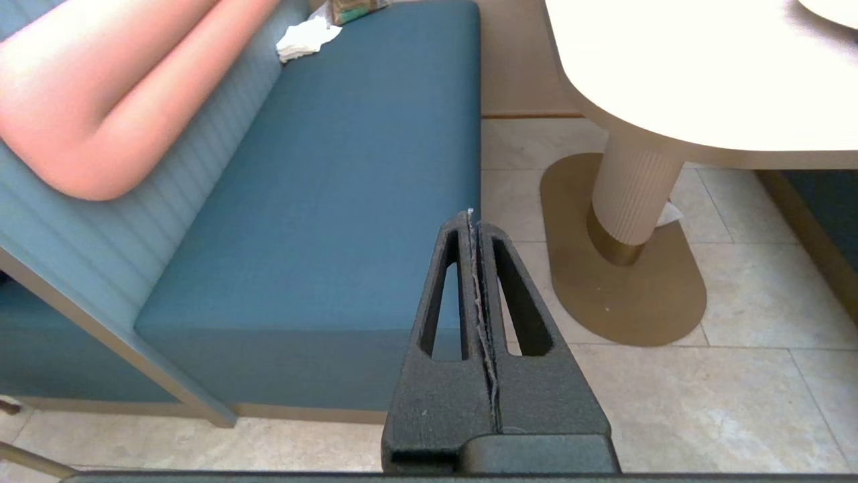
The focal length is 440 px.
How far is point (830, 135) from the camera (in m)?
0.36
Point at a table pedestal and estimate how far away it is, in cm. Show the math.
Pixel: (627, 280)
Endpoints: (605, 152), (639, 344)
Apparent size = √((639 − 605)² + (344 − 152)²) = 195 px
True size ≈ 46.3 cm
Depth = focal length × true size ÷ apparent size = 440 × 46.3 ÷ 195 = 104.5 cm
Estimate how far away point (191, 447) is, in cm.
96.8
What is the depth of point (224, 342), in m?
0.63
